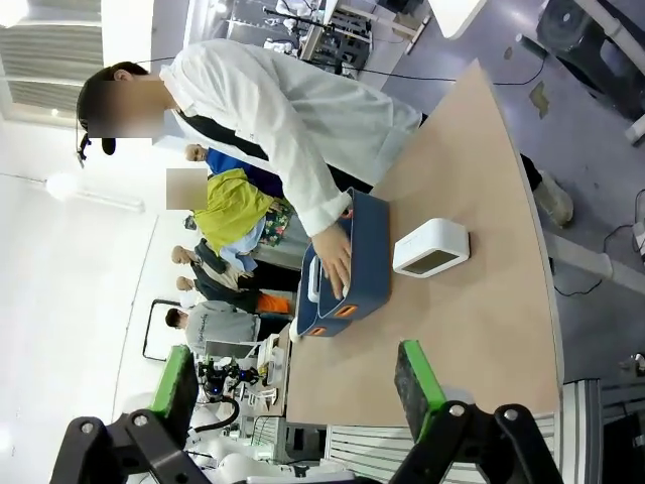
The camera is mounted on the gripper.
the spot at pixel x=335, y=440 camera depth: 112cm
the spot at pixel x=162, y=293-the spot at pixel x=299, y=230 closer to camera: the spot at pixel x=299, y=230
viewer distance to the spot at pixel x=293, y=445: 207cm
larger camera distance the spot at pixel x=49, y=435 or the spot at pixel x=169, y=385: the spot at pixel x=49, y=435
lens-to-spot at pixel x=349, y=63 distance: 371cm
